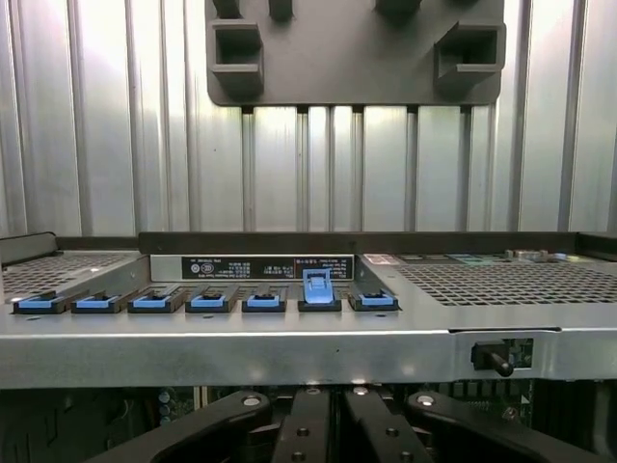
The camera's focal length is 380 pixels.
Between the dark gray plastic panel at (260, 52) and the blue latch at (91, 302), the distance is 7.9 inches.
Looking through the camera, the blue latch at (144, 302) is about 5.3 inches away.
